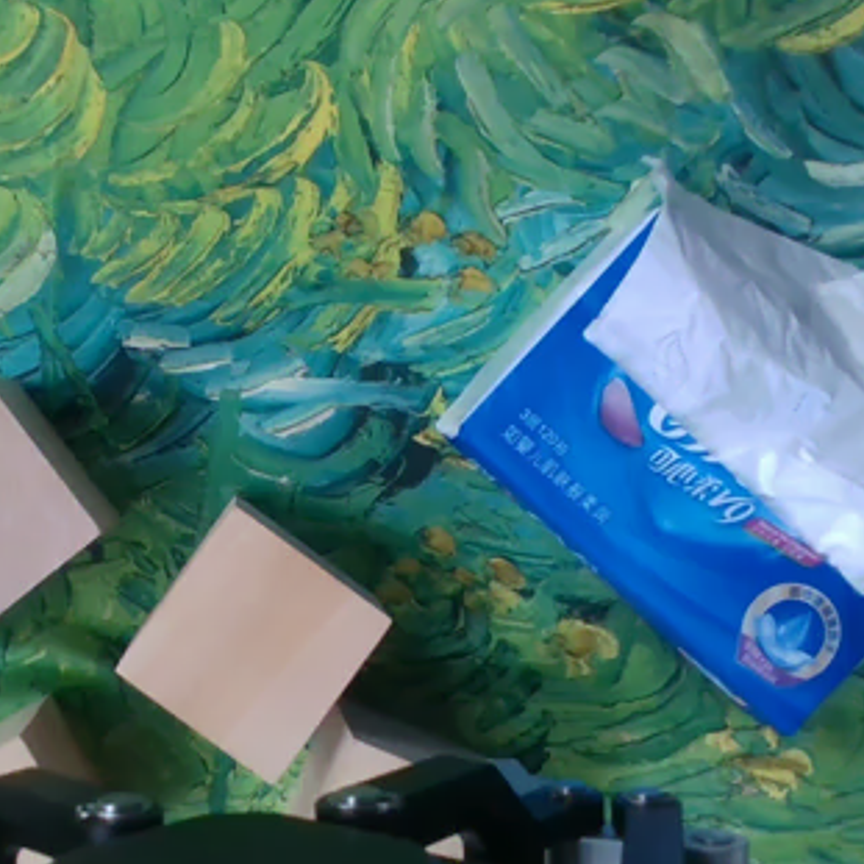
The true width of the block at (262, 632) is 6 centimeters.
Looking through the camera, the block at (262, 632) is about 37 centimeters away.
